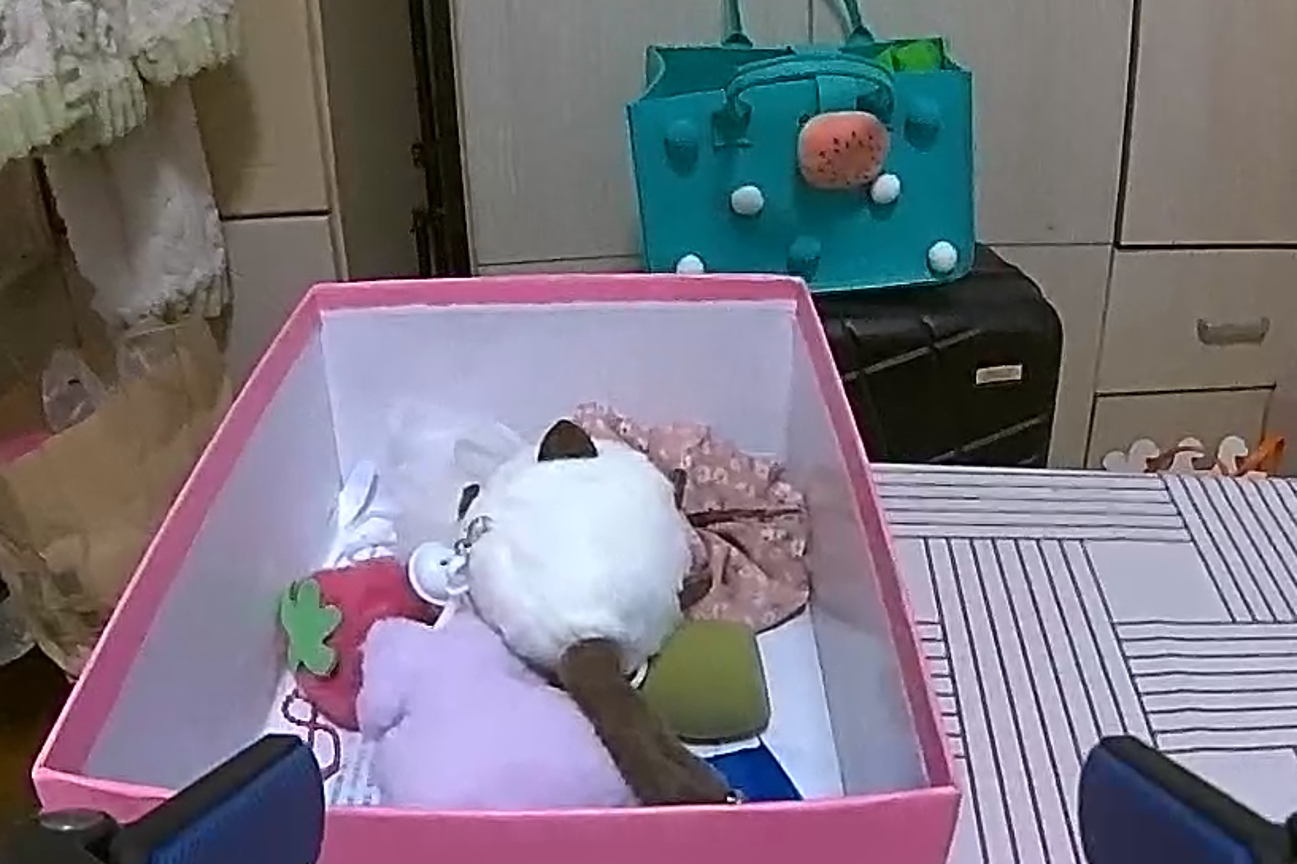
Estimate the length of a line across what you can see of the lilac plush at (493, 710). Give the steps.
Actual span ≈ 6.6 cm
Endpoints: (359, 710), (578, 710)
Apparent span = 578 - 359 = 219 px
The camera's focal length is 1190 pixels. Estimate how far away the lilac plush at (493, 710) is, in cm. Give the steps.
Distance = focal length * actual span / apparent span = 1190 * 6.6 / 219 = 35.9 cm
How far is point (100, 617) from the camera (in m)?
1.095
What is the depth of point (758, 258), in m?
1.042
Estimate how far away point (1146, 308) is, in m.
1.309
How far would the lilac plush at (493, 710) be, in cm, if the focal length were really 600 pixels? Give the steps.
Distance = focal length * actual span / apparent span = 600 * 6.6 / 219 = 18.1 cm
